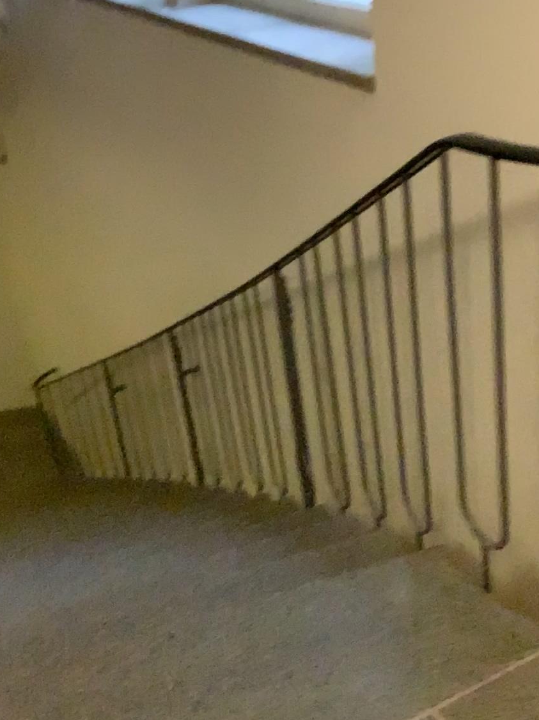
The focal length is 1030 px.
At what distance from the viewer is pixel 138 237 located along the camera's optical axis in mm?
4771

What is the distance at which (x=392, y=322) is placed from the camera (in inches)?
113

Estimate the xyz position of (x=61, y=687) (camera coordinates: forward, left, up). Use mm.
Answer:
(1934, 383, -605)

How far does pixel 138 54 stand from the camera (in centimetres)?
427

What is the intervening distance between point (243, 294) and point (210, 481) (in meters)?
1.11

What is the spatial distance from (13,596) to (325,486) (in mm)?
1107

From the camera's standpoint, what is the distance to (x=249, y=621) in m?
2.10

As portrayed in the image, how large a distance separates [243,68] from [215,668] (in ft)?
7.08

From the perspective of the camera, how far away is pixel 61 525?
15.0ft

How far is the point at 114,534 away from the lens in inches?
153

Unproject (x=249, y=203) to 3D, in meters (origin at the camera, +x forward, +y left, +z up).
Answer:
(3.65, 0.07, 0.56)

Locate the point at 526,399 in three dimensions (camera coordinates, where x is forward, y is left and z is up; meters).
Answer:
(2.33, -0.59, -0.09)

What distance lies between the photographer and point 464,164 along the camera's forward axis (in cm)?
221

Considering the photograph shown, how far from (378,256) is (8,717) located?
1.24 metres

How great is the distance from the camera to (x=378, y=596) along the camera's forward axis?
2.08 meters

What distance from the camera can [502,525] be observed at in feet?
6.69

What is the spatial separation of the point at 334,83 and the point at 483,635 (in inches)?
63.8
